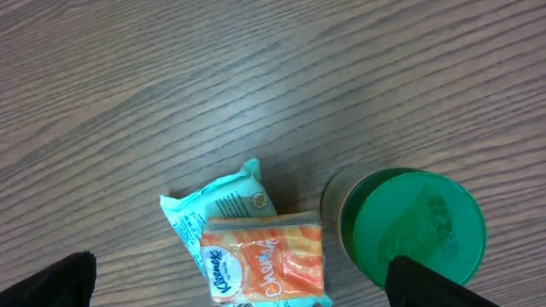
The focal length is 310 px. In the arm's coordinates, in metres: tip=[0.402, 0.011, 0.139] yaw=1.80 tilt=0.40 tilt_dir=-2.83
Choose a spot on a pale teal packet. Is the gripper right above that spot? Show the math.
Pale teal packet: at (233, 197)
Where the gripper would land: (249, 205)
Error right in the picture ≈ -0.010 m
Error up in the picture ≈ 0.005 m
Picture right, in the arm's axes = (cos(yaw), sin(yaw)) = (cos(1.80), sin(1.80)) = (-0.227, 0.974)
Picture up, in the arm's axes = (-sin(yaw), cos(yaw)) = (-0.974, -0.227)
Move = error right × picture right + error up × picture up = -0.010 × (-0.227, 0.974) + 0.005 × (-0.974, -0.227) = (-0.003, -0.011) m
Goal = tip + move = (0.402, 0.011) + (-0.003, -0.011) = (0.399, 0.000) m
Distance to move = √((-0.003)² + (-0.011)²) = 0.011 m
Lined up (within 0.02 m)? 0.011 < 0.02, so yes
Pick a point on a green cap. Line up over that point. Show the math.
Green cap: at (419, 219)
Where the gripper would land: (249, 205)
Error right in the picture ≈ 0.087 m
Error up in the picture ≈ 0.003 m
Picture right, in the arm's axes = (cos(yaw), sin(yaw)) = (cos(1.80), sin(1.80)) = (-0.227, 0.974)
Picture up, in the arm's axes = (-sin(yaw), cos(yaw)) = (-0.974, -0.227)
Move = error right × picture right + error up × picture up = 0.087 × (-0.227, 0.974) + 0.003 × (-0.974, -0.227) = (-0.023, 0.084) m
Goal = tip + move = (0.402, 0.011) + (-0.023, 0.084) = (0.379, 0.095) m
Distance to move = √((-0.023)² + 0.084²) = 0.087 m
Lined up already (within 0.02 m)? 0.087 ≥ 0.02, so no
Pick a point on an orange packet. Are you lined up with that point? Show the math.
Orange packet: at (260, 251)
Where the gripper would land: (249, 205)
Error right in the picture ≈ 0.008 m
Error up in the picture ≈ -0.024 m
Picture right, in the arm's axes = (cos(yaw), sin(yaw)) = (cos(1.80), sin(1.80)) = (-0.227, 0.974)
Picture up, in the arm's axes = (-sin(yaw), cos(yaw)) = (-0.974, -0.227)
Move = error right × picture right + error up × picture up = 0.008 × (-0.227, 0.974) + (-0.024) × (-0.974, -0.227) = (0.022, 0.013) m
Goal = tip + move = (0.402, 0.011) + (0.022, 0.013) = (0.424, 0.024) m
Distance to move = √(0.022² + 0.013²) = 0.026 m
Lined up (within 0.02 m)? 0.026 ≥ 0.02, so no
